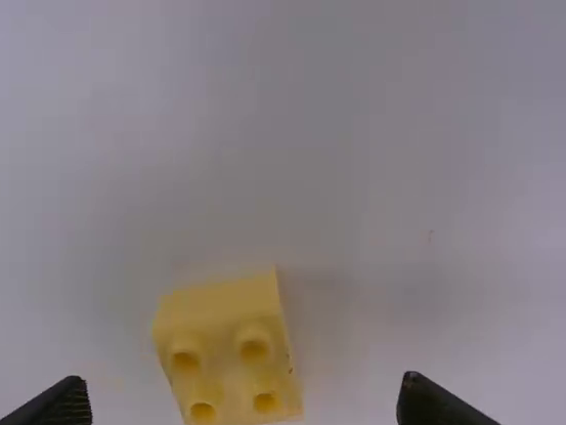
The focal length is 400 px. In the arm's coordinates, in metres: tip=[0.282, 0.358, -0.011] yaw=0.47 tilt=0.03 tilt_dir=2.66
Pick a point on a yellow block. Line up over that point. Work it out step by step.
Yellow block: at (219, 333)
Spot straight below the gripper: (242, 392)
Gap right in the picture ≈ -0.005 m
Gap up in the picture ≈ 0.016 m
Picture right, in the arm's axes = (cos(yaw), sin(yaw)) = (cos(0.47), sin(0.47)) = (0.892, 0.453)
Picture up, in the arm's axes = (-sin(yaw), cos(yaw)) = (-0.453, 0.892)
Move = gap right · picture right + gap up · picture up = -0.005 · (0.892, 0.453) + 0.016 · (-0.453, 0.892) = (-0.012, 0.012) m
Goal = tip + move = (0.282, 0.358) + (-0.012, 0.012) = (0.270, 0.370) m
Distance to move = √((-0.012)² + 0.012²) = 0.017 m
Lined up already (within 0.02 m)? 0.017 < 0.02, so yes
